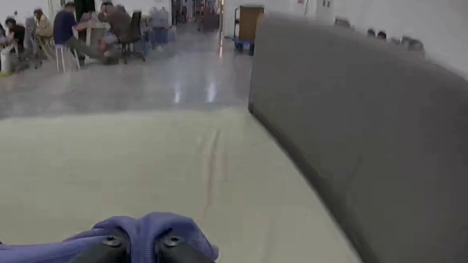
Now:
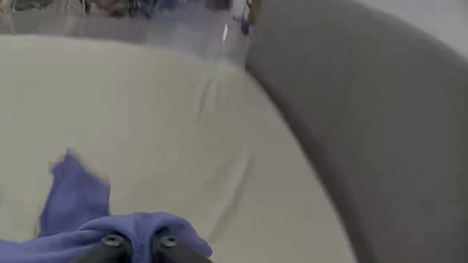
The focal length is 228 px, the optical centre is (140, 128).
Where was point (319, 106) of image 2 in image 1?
[334, 161]
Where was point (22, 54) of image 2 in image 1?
[19, 148]
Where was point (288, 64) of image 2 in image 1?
[295, 113]
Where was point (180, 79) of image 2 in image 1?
[184, 153]
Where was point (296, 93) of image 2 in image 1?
[308, 145]
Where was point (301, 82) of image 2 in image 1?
[311, 133]
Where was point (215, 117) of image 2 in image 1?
[226, 196]
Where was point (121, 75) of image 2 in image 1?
[122, 163]
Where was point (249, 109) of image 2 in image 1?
[260, 172]
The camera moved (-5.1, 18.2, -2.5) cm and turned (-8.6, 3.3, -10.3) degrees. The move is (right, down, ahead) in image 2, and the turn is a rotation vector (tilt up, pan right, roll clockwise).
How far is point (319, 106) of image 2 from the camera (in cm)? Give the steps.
In image 1: (334, 161)
Lens distortion: too large to triangulate
Depth ~ 56.8 cm
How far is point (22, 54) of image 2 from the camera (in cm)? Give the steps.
In image 1: (19, 148)
Lens distortion: too large to triangulate
Depth ~ 89.6 cm
